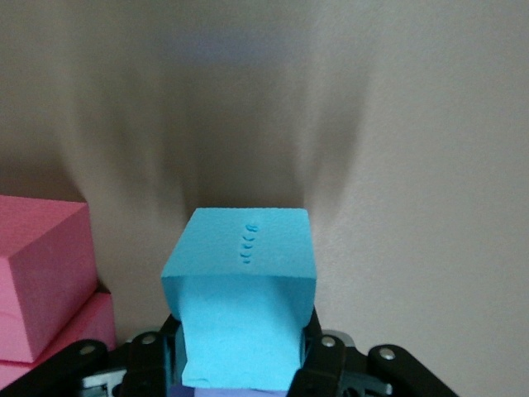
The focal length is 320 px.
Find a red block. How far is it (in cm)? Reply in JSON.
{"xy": [48, 276], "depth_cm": 15.8}
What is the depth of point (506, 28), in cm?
14.3
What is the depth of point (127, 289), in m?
0.206
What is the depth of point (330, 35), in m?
0.147
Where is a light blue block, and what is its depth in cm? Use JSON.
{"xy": [240, 273], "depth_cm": 11.6}
